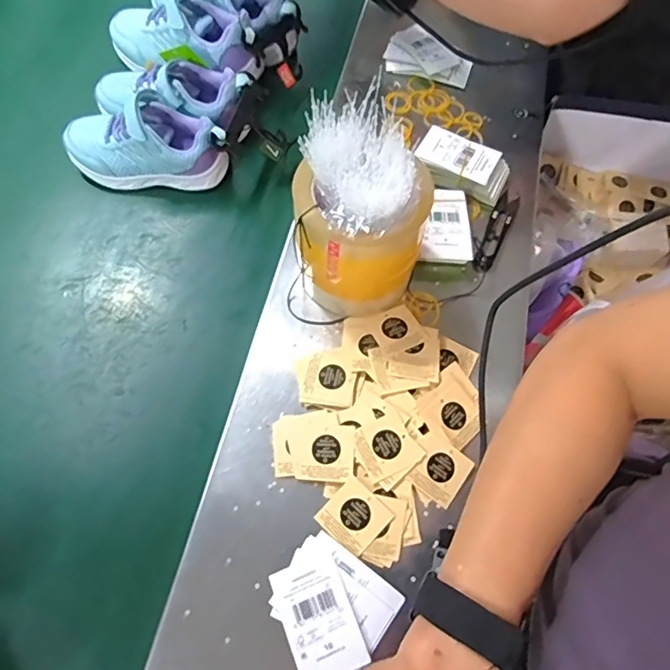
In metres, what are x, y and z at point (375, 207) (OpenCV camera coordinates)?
(0.028, -0.090, 0.349)

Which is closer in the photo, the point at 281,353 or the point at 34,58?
the point at 281,353

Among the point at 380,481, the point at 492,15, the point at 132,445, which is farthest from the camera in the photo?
the point at 492,15

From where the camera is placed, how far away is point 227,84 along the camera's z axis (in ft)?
1.690

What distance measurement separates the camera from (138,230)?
1.673ft

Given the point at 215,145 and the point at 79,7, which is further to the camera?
the point at 79,7

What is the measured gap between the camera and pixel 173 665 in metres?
0.344

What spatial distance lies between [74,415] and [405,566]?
0.304 metres

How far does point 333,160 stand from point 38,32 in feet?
1.683

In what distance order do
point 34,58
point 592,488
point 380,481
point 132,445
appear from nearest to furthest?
1. point 592,488
2. point 380,481
3. point 132,445
4. point 34,58

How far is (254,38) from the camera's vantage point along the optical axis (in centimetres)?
53.5

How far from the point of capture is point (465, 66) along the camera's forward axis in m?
0.577

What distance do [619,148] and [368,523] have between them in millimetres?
612

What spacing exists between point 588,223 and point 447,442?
17.15 inches

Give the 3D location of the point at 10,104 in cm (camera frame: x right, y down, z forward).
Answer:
(-37.3, -26.5, 57.2)

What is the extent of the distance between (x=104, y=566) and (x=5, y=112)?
1.666 ft

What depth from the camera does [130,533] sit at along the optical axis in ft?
1.349

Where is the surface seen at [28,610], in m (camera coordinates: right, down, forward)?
(-0.229, 0.206, 0.372)

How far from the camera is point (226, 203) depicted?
20.99 inches

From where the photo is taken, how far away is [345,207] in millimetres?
353

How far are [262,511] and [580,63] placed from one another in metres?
0.688

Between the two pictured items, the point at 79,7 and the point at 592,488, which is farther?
the point at 79,7

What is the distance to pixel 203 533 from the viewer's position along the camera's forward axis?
379mm
